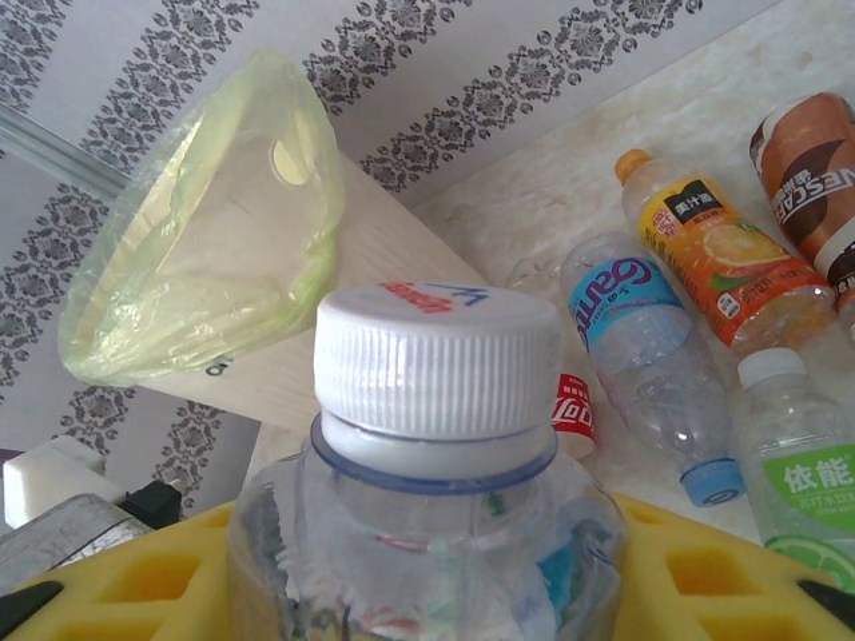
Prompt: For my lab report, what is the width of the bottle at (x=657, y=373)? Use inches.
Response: 2.7 inches

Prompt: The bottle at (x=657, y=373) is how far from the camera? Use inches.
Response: Somewhere near 12.8 inches.

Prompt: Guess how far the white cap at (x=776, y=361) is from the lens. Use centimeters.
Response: The depth is 29.0 centimeters.

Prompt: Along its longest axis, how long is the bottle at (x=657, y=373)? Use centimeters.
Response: My estimate is 19.2 centimeters.

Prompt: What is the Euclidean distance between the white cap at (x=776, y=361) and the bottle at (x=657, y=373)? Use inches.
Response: Around 2.5 inches, point to point.

